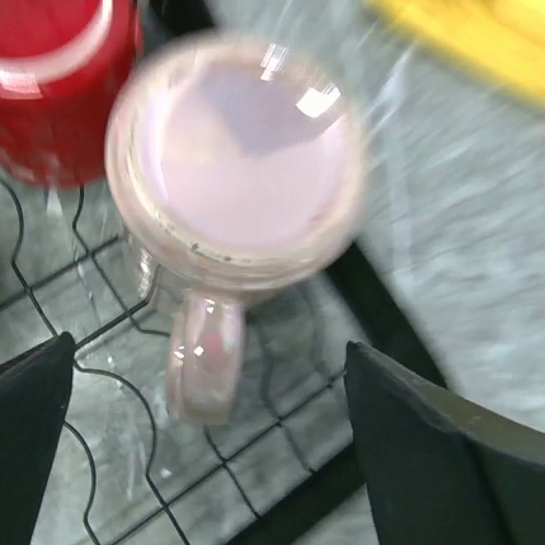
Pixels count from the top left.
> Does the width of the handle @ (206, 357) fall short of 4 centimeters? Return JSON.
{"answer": true}
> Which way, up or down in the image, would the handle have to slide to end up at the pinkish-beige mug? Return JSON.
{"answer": "up"}
